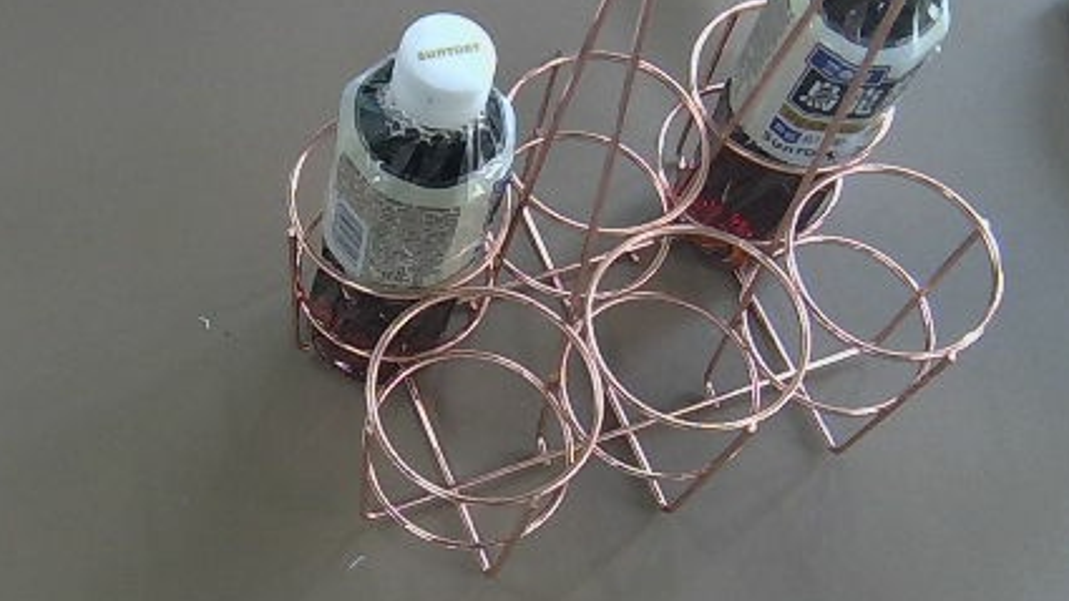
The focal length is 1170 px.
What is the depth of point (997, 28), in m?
0.65
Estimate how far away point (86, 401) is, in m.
0.53
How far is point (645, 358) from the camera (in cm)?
56.2
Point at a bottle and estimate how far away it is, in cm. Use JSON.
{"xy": [423, 164], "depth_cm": 37.5}
